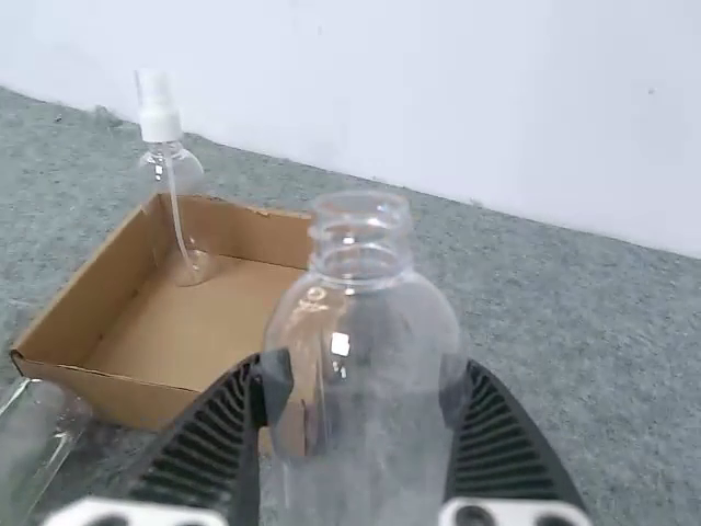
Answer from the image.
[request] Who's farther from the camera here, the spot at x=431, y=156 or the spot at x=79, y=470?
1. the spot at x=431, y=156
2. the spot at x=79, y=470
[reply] 1.
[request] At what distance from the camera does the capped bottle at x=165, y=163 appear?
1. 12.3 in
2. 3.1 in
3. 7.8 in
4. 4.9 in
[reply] 1.
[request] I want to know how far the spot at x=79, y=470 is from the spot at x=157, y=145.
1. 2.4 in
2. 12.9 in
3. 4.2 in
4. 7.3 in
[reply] 4.
